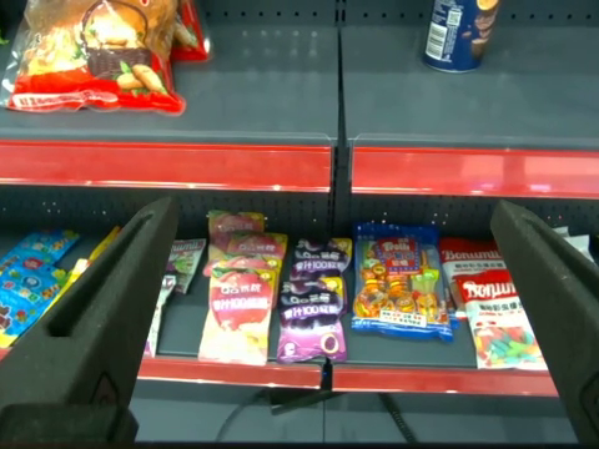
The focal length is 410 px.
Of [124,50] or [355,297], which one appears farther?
[355,297]

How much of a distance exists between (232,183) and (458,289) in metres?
0.480

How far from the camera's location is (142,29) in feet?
1.283

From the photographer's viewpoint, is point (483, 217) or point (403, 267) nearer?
point (403, 267)

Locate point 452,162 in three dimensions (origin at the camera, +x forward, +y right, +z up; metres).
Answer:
(0.346, 0.130, 0.052)

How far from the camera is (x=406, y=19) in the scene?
0.549m

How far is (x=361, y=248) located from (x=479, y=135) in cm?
41.4

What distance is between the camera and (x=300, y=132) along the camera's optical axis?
0.358 meters

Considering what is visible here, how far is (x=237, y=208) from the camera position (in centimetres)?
80.9

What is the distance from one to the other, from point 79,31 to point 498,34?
1.592 ft

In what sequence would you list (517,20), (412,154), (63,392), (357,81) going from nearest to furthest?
(63,392) < (412,154) < (357,81) < (517,20)

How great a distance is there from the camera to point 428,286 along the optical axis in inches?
27.15

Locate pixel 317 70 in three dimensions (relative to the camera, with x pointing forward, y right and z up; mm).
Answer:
(461, 22, 171)

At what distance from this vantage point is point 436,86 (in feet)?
1.403

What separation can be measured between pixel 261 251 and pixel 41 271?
400mm

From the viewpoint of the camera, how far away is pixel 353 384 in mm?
632

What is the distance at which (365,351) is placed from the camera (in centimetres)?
64.0

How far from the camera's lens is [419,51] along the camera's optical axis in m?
0.492

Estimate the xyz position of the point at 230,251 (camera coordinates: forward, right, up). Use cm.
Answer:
(77.4, -12.6, -5.1)

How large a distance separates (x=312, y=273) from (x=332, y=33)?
0.387 meters

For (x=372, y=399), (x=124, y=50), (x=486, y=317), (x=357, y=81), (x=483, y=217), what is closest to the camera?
(x=124, y=50)

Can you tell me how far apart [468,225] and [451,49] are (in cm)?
44.4

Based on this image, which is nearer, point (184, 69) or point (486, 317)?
point (184, 69)
